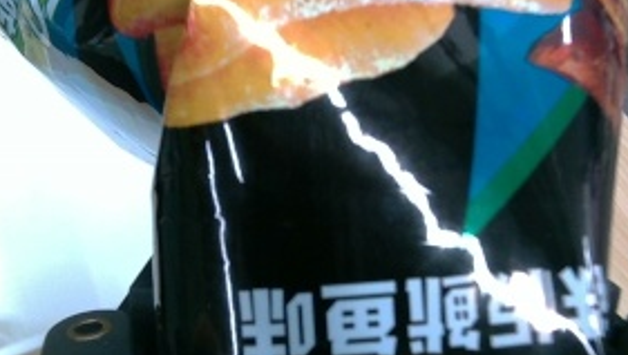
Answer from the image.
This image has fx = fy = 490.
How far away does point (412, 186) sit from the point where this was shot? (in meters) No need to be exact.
0.06
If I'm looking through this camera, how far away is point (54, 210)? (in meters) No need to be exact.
0.28
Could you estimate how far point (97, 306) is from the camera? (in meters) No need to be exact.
0.26
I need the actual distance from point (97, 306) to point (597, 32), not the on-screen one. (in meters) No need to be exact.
0.27
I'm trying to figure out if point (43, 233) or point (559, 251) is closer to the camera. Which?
point (559, 251)
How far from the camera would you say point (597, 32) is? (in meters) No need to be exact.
0.06
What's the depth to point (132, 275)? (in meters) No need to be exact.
0.28
